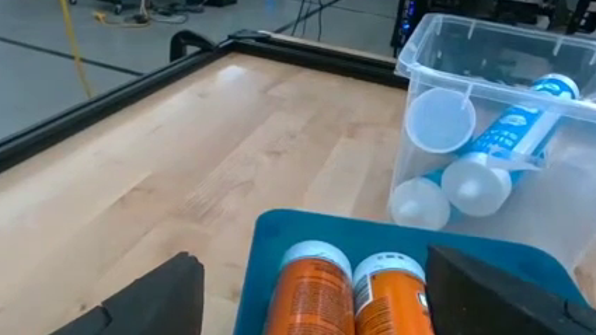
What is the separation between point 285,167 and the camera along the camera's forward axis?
49.3cm

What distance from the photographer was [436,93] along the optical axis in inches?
12.46

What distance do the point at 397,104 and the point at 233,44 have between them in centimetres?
32.4

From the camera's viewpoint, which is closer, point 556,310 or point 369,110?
point 556,310

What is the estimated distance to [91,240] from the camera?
13.54 inches

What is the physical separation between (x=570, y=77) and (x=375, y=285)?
352 mm

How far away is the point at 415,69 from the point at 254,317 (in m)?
0.195

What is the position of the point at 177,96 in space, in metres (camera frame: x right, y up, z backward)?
(-0.169, 0.100, -0.627)

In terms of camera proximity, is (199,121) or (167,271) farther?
(199,121)

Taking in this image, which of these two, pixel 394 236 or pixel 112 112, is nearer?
pixel 394 236

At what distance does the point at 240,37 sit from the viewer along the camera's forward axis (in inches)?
33.64

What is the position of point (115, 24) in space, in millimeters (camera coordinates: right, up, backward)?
(-1552, 1214, -3783)

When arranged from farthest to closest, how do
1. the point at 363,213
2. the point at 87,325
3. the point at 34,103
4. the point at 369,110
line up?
the point at 34,103 > the point at 369,110 > the point at 363,213 > the point at 87,325

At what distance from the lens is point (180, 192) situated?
422mm

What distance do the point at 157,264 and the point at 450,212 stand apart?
23.5cm

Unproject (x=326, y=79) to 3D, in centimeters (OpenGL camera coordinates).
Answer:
(4.6, 14.9, -77.8)

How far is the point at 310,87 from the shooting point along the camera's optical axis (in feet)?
2.397

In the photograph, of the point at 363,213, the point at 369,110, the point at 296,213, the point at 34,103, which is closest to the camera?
the point at 296,213

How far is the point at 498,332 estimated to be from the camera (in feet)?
0.256

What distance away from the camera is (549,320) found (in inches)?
2.70

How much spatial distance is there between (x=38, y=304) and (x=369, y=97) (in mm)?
563

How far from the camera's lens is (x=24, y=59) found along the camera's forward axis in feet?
9.379

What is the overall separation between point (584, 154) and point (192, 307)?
304 mm
